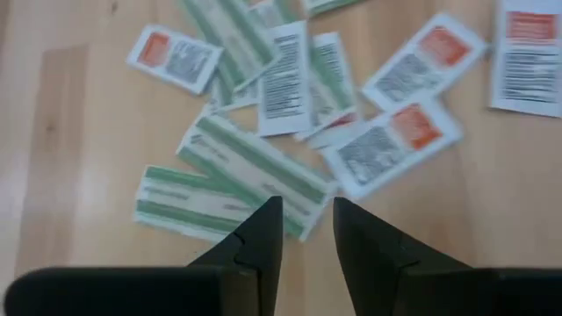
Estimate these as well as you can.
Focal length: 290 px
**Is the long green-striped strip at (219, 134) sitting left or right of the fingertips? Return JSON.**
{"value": "left"}

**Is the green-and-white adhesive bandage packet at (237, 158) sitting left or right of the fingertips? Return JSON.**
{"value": "left"}

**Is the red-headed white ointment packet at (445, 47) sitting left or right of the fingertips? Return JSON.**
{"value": "right"}

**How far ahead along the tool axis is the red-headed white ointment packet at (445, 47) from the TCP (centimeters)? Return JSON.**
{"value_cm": 6.5}

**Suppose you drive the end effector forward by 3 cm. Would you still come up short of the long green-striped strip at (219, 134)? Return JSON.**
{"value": true}

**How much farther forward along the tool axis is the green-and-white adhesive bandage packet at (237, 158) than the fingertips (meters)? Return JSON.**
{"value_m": 0.054}

